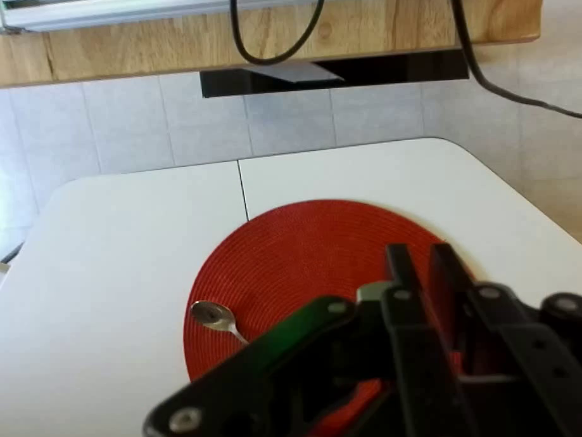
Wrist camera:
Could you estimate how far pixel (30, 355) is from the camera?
From where the picture was taken, pixel (30, 355) is about 66.0 centimetres away.
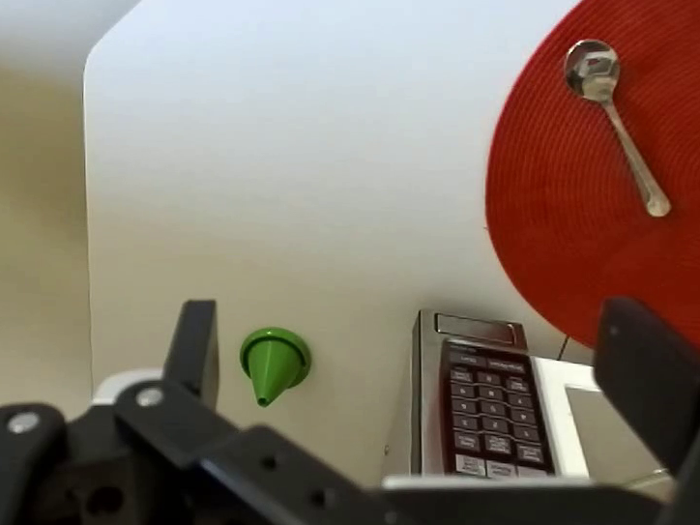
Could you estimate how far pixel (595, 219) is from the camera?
From where the picture was taken, pixel (595, 219) is about 59.9 centimetres away.
